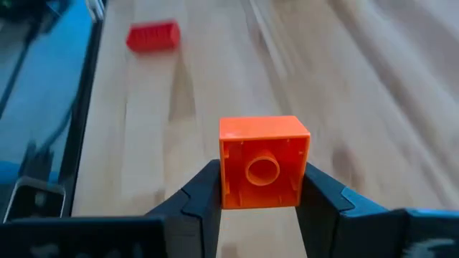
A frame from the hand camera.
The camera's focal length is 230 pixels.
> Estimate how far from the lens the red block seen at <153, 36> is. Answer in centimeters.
~28.8 cm
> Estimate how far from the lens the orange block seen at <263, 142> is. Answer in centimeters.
~8.3 cm
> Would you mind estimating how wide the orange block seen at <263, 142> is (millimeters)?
~31 mm
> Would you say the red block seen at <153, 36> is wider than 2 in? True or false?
False
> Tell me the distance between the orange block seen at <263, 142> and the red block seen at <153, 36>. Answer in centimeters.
~26.2 cm
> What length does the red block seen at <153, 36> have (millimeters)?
~66 mm
